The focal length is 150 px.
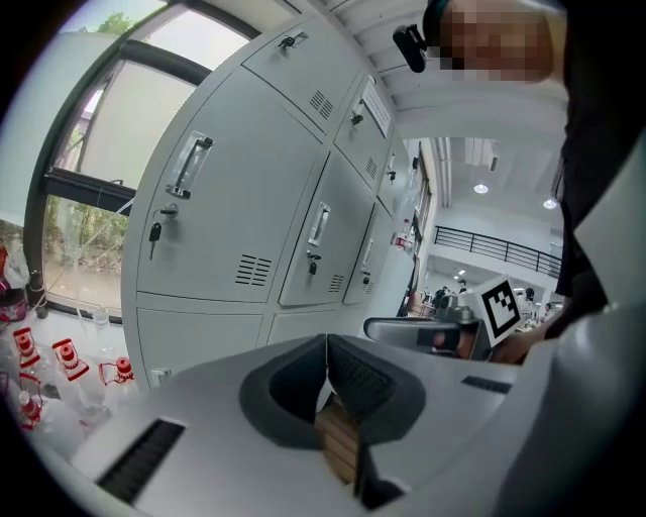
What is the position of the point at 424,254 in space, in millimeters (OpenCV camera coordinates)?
(3701, -160, 5000)

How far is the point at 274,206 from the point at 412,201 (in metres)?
1.137

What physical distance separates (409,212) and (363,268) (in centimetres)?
71.6

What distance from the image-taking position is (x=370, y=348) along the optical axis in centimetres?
8.5

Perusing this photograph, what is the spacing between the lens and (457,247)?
4.750 meters

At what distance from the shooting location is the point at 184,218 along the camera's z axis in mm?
190

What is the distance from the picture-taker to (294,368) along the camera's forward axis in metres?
0.074

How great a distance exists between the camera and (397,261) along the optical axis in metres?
0.832

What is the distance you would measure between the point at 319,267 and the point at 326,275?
48 millimetres

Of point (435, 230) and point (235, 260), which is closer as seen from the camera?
point (235, 260)

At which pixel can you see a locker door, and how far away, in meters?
(217, 203), 0.223 meters

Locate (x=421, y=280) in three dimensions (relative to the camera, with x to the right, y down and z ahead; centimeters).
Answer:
(373.6, 80.0, 521.3)

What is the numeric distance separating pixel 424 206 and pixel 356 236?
5.774 metres

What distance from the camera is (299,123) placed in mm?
279

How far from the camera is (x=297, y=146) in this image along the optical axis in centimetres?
29.5

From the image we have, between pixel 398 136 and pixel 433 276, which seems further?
pixel 433 276

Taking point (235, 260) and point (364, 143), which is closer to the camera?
point (235, 260)

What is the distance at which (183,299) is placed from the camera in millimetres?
211
